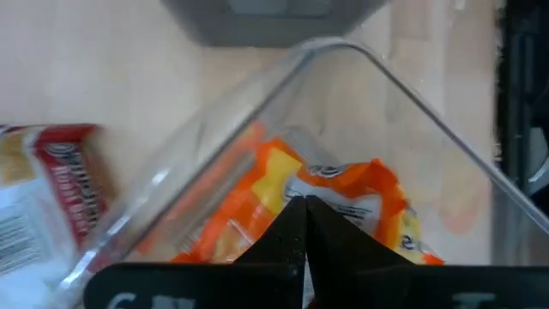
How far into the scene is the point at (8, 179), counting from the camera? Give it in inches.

5.5 inches.

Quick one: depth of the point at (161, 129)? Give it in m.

0.189 metres.

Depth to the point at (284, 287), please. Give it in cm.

3.6 centimetres.

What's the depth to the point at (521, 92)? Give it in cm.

21.6 centimetres.

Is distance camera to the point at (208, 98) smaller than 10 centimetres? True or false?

False.

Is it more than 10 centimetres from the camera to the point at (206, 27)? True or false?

True.

